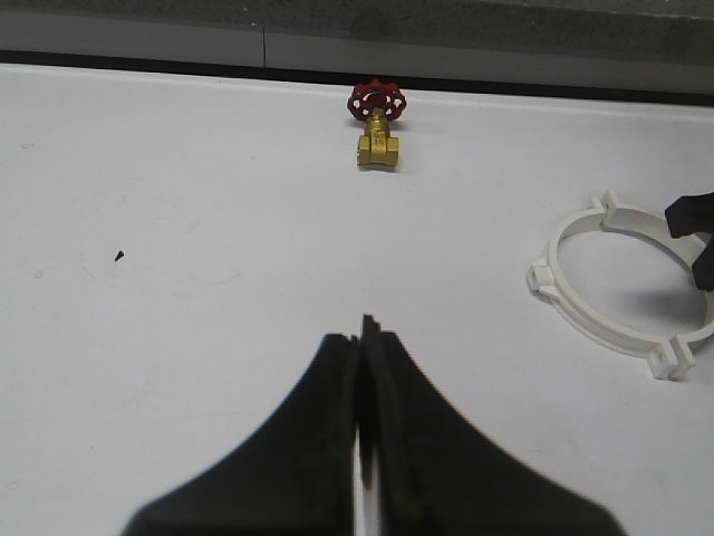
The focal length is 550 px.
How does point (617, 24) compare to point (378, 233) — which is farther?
point (617, 24)

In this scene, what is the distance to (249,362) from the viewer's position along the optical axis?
13.47 inches

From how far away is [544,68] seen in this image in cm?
53.6

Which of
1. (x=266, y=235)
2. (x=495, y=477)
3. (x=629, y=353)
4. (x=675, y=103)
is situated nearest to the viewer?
(x=495, y=477)

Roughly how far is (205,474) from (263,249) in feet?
1.111

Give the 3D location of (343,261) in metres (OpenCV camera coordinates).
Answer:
(-0.011, 0.014, 0.400)

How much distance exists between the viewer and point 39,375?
32.6 cm

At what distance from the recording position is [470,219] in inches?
17.26

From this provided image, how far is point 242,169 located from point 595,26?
1.101ft

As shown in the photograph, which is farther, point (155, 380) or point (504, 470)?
point (155, 380)

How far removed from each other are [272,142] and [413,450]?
16.95 inches

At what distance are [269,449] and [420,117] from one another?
0.475 m

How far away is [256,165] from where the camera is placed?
45.9cm

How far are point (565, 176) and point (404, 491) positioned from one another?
0.459 m

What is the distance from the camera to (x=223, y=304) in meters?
0.367

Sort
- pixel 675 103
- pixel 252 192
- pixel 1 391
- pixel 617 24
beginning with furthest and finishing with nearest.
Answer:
pixel 675 103 → pixel 617 24 → pixel 252 192 → pixel 1 391

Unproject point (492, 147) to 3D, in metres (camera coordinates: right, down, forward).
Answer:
(0.123, -0.087, 0.499)

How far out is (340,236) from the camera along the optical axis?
0.416 m

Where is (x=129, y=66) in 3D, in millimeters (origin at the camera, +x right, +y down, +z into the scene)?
(-220, -170, 531)

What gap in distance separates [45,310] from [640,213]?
0.433 metres

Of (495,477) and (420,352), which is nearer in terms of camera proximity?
(495,477)

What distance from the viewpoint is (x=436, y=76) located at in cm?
54.7

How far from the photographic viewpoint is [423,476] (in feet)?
0.217
